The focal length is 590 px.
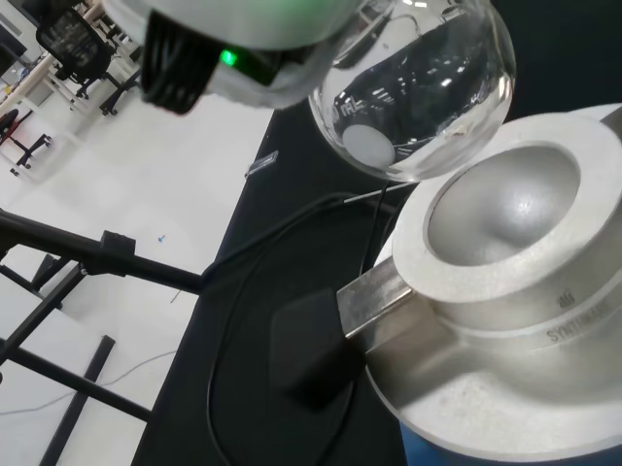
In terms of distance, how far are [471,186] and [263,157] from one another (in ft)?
1.54

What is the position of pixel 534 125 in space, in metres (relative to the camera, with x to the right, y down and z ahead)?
(0.074, -0.036, 0.200)

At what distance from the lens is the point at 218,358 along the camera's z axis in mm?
457

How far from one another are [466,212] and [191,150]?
302.4 centimetres

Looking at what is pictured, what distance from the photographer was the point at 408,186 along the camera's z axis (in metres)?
0.44

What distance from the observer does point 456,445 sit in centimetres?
17.2

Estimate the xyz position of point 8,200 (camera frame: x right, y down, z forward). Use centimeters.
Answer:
(-247.2, -27.2, 485.2)

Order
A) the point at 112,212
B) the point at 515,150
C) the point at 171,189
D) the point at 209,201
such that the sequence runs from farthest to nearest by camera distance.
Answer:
the point at 112,212, the point at 171,189, the point at 209,201, the point at 515,150

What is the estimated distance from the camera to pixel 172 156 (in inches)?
128.08

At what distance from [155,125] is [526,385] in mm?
3966

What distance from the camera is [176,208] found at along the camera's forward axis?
2.72m

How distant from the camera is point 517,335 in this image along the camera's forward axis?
6.82 inches

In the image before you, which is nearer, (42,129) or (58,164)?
(58,164)

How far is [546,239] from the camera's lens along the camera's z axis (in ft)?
0.54

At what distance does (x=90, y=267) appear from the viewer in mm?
539

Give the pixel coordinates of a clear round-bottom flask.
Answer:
(418,92)

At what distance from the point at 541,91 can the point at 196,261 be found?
1.92 meters
